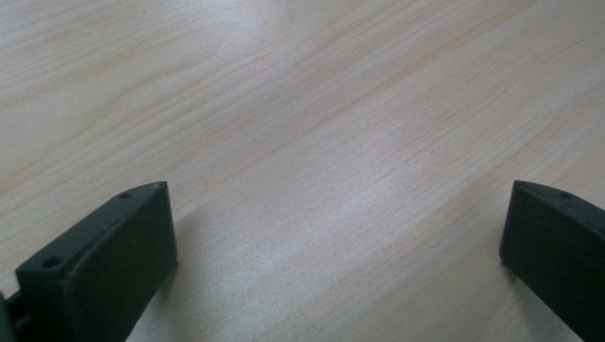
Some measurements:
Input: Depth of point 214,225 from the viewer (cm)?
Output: ~12.0 centimetres
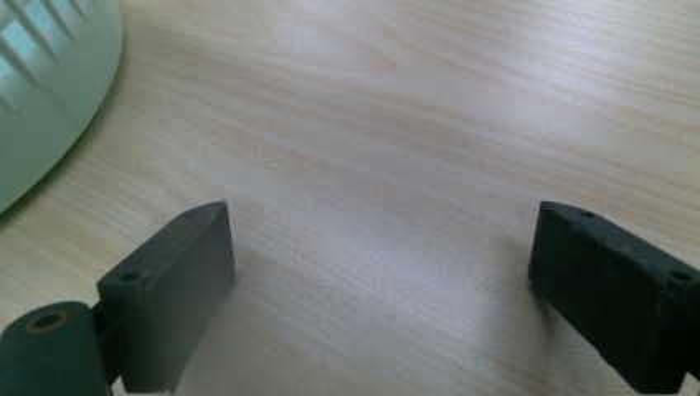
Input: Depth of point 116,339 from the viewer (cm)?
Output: ~5.8 centimetres
